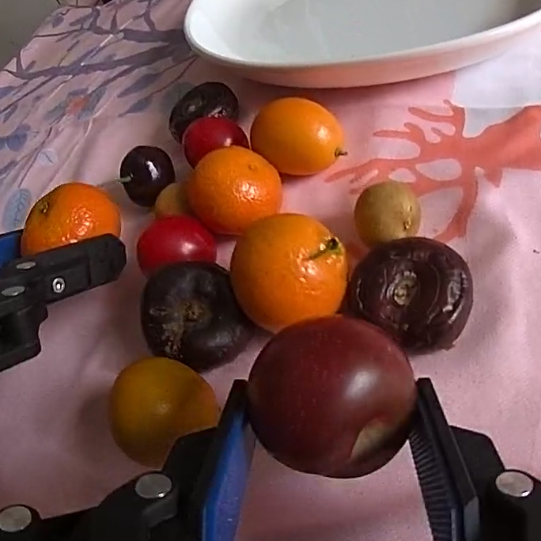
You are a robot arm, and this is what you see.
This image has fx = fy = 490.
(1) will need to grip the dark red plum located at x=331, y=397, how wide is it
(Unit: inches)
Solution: 1.5
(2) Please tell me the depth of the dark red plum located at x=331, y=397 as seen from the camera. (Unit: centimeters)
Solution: 9.7
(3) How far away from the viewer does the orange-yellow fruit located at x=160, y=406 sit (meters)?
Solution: 0.132
